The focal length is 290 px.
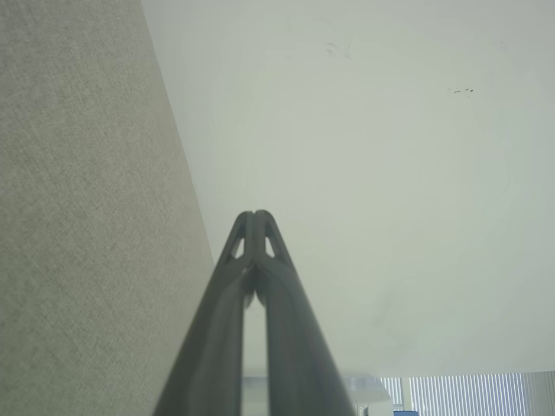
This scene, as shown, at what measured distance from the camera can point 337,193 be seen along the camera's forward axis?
69.6cm

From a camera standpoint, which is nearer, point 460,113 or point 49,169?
point 49,169

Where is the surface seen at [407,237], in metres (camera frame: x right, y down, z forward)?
(0.336, 0.076, 0.770)

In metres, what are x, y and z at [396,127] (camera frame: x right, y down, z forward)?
(0.243, -0.165, 0.599)

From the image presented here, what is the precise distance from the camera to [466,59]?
1.692ft

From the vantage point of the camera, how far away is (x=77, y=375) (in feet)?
0.60

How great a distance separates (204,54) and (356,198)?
1.483 ft

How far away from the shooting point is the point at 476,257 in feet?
2.61

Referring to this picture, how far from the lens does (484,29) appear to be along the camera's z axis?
1.592 feet

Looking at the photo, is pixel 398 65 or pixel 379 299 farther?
pixel 379 299

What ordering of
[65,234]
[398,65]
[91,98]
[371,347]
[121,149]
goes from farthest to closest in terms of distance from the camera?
[371,347] > [398,65] > [121,149] > [91,98] > [65,234]

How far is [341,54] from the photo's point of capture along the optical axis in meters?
0.52

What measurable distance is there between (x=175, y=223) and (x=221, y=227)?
41.0cm

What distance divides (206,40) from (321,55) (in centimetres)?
20.8

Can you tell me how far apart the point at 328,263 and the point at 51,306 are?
0.73 metres

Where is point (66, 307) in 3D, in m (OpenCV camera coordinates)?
(-0.133, 0.063, 0.176)

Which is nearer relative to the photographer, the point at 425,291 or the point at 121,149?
the point at 121,149

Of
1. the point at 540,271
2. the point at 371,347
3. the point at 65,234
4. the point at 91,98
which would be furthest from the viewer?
the point at 371,347

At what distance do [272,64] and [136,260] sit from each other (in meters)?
0.43

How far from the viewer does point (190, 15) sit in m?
0.47

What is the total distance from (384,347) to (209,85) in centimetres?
98.0

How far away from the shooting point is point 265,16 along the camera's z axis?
48.1cm

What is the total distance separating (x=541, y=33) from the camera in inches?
19.06
